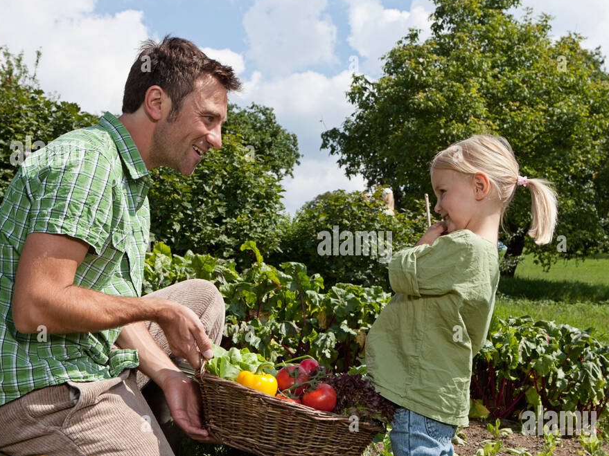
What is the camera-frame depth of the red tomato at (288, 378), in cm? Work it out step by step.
Edge pixels: (286, 365), (286, 389)
Physical size across the view ≈ 9.8 cm
Size in pixels = 389 − 365 = 24 px
Focal length ≈ 710 px
Depth = focal length × physical size ÷ size in pixels = 710 × 9.8 ÷ 24 = 289.9 cm
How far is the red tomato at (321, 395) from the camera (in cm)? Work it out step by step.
Edge pixels: (301, 398), (337, 398)
Physical size across the view ≈ 13.2 cm
Size in pixels = 337 − 301 = 36 px
Depth = focal length × physical size ÷ size in pixels = 710 × 13.2 ÷ 36 = 260.3 cm
